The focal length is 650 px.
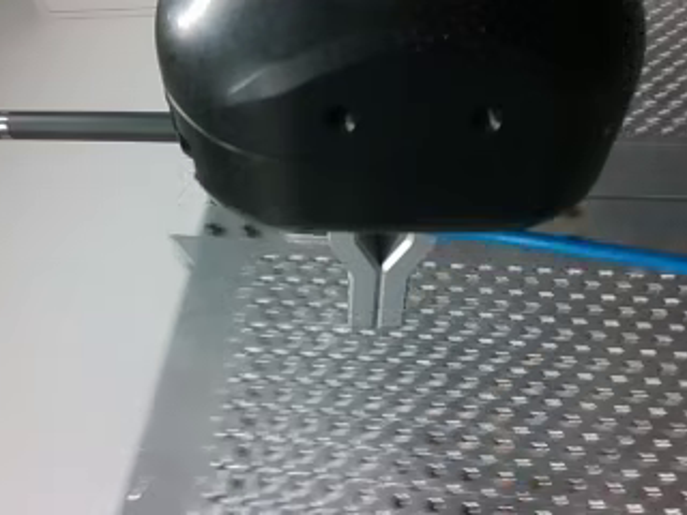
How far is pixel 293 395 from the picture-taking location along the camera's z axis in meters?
0.43

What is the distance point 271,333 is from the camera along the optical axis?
45.9cm

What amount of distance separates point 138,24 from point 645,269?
1720mm

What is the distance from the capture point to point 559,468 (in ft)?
1.27

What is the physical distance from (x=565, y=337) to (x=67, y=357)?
1092 millimetres

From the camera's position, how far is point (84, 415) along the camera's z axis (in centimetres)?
119.3

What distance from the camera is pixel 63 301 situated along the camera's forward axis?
1.35m

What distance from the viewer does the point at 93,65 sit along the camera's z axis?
69.77 inches

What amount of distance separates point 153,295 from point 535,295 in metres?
1.03

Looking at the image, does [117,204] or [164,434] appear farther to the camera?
[117,204]

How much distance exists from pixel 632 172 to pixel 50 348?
3.761 ft

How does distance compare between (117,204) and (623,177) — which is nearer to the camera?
(623,177)

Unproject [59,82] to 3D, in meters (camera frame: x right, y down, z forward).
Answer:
(-0.763, -0.469, 1.756)

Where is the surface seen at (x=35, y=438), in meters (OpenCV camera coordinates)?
(-0.563, 0.331, 1.175)

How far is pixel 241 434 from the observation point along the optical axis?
0.42 m

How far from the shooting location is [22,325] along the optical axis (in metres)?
1.32

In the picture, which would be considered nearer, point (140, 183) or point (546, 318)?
point (546, 318)
